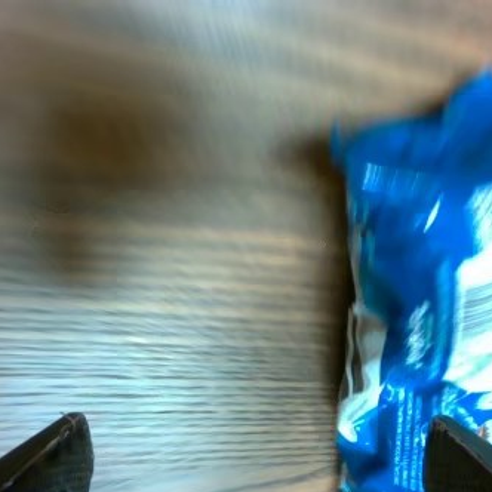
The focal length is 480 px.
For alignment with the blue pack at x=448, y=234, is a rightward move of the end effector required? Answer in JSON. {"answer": true}
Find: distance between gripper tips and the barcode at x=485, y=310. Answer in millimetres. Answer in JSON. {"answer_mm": 66}
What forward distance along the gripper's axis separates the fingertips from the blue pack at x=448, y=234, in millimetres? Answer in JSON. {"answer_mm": 34}
